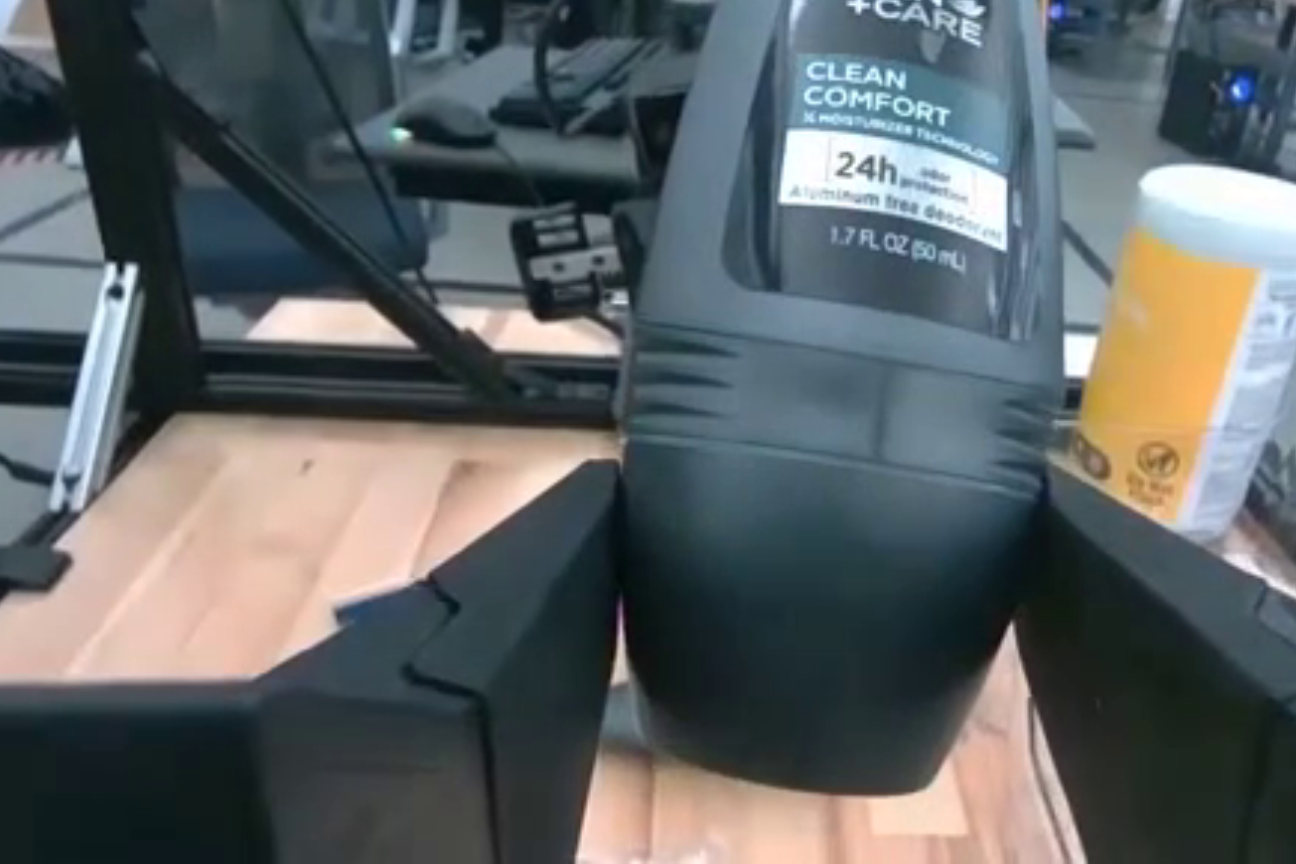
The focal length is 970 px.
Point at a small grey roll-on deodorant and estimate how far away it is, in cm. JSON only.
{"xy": [835, 296], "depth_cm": 9.3}
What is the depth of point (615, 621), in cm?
9.5
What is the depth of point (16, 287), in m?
2.50
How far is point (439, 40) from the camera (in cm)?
366.1
